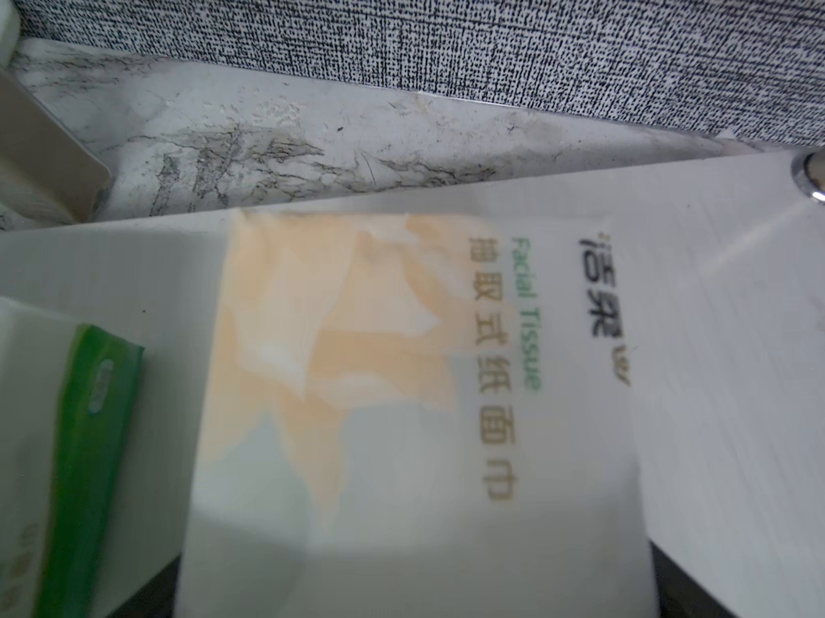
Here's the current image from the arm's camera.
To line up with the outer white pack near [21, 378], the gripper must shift left.
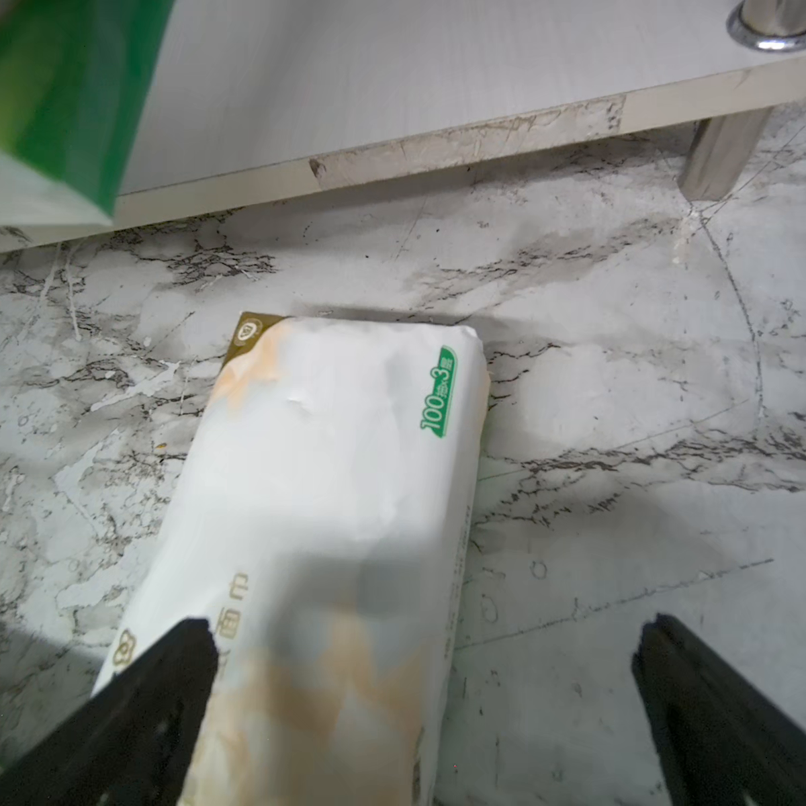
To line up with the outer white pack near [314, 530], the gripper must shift left.
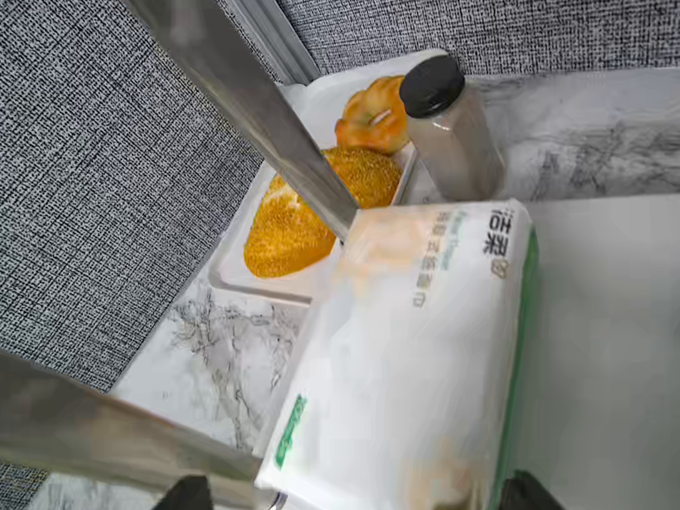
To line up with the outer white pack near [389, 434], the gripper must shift right.
